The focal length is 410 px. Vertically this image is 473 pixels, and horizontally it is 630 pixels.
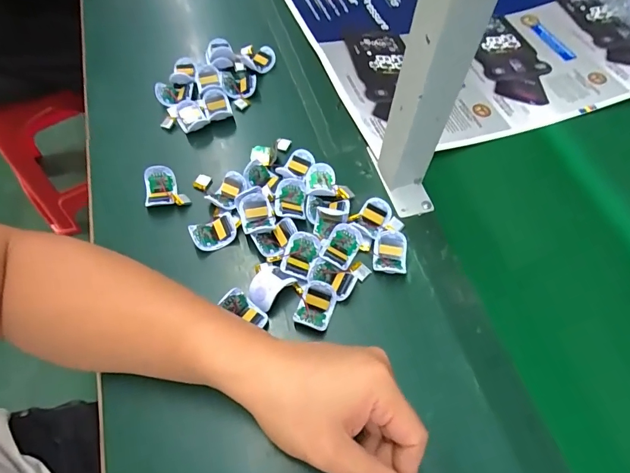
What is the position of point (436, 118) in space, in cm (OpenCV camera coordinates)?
(10.1, -9.8, 34.5)

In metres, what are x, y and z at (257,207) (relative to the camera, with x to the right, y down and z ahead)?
(-0.057, -0.029, 0.406)

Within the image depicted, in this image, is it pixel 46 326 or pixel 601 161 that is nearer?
pixel 46 326

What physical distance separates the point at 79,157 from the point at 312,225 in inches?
53.97

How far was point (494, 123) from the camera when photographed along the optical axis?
506 mm

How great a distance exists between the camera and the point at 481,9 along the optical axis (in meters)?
0.262

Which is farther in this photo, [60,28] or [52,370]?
[52,370]

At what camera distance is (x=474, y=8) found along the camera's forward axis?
25.9cm

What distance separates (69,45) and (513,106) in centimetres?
84.4

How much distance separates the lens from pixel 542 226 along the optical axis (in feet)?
1.839

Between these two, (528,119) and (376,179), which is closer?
(376,179)

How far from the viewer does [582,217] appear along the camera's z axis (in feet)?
1.804

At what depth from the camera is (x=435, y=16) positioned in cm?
27.3

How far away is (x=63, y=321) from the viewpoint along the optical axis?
288 mm

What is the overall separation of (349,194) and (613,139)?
0.357 meters

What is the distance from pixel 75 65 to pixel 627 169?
98.9cm

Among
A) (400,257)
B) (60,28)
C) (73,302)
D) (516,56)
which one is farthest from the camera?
(60,28)

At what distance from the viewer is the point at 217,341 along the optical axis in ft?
0.909

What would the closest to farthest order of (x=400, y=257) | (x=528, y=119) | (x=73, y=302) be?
(x=73, y=302), (x=400, y=257), (x=528, y=119)

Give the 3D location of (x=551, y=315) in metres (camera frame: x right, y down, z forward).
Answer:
(0.337, 0.113, 0.591)

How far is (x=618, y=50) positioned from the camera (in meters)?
0.564

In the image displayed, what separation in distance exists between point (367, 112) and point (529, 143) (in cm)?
20.4

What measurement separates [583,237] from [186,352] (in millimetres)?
536
